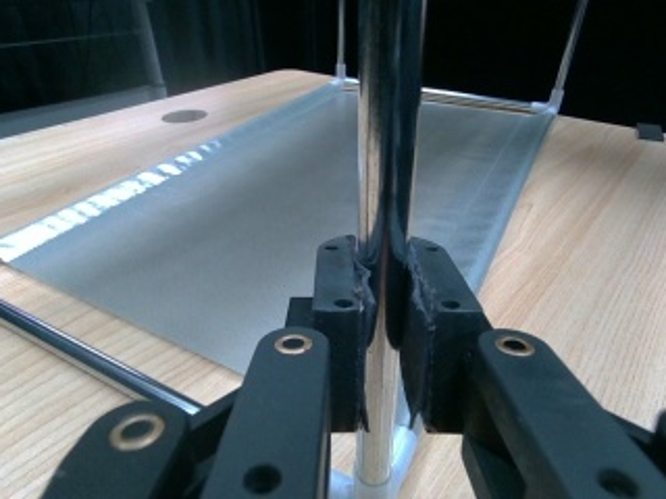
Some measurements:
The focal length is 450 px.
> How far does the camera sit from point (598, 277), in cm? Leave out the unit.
25.0
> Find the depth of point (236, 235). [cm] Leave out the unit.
29.1
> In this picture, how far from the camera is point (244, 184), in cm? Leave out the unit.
35.7
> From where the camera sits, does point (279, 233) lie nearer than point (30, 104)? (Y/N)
Y
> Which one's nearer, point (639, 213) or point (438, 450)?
point (438, 450)
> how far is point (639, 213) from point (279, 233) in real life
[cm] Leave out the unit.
24.9
